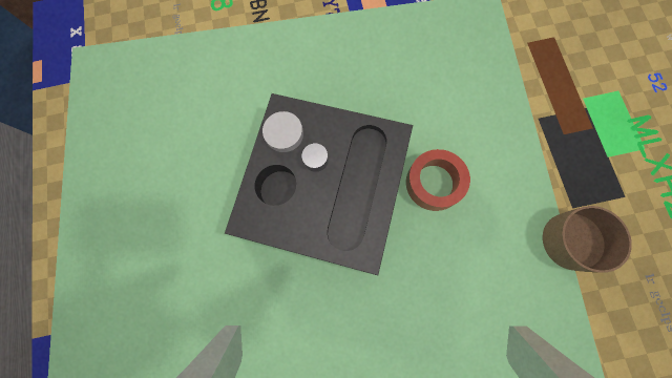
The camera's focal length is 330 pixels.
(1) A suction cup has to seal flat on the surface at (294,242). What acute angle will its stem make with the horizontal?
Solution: ~90°
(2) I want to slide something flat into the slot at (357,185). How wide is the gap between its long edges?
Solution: ~1.1 inches
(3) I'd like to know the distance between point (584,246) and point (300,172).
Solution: ~9.3 inches
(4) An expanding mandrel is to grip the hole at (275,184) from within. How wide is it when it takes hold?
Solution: ~1.3 inches
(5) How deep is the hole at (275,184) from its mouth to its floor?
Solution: ~0.8 inches
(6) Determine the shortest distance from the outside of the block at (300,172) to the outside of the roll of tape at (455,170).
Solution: ~0.3 inches
